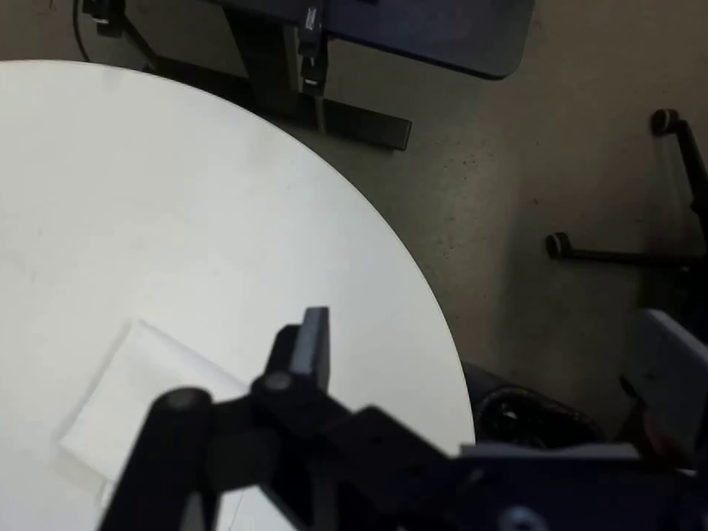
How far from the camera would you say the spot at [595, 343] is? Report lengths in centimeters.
Around 134.1 cm.

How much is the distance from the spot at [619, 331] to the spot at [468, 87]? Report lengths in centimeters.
Around 71.8 cm, point to point.

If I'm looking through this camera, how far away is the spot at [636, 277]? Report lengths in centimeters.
133.7 cm from the camera.

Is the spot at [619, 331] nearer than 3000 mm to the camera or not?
Yes.

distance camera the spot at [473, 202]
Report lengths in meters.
1.314 m, roughly.

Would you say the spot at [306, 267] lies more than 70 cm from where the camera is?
No.

